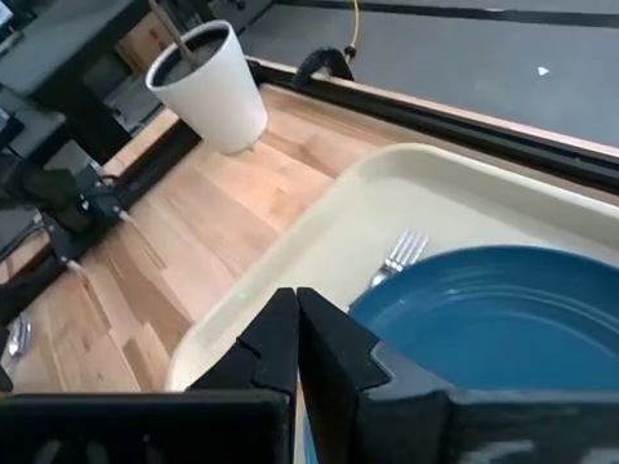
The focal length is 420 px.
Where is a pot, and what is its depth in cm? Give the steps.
Location: (209, 88)
Endpoints: (186, 121), (244, 55)
Apparent size = √((244 - 186)² + (121 - 55)²) = 88 px
True size ≈ 11.3 cm
Distance from the camera = focal length × true size / apparent size = 420 × 11.3 / 88 = 53.9 cm
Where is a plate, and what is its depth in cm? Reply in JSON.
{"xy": [510, 326], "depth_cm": 29.5}
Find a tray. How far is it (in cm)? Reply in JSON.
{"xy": [356, 232], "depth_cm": 41.8}
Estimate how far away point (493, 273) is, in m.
0.31
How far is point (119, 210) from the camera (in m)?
0.64
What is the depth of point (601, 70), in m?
1.37
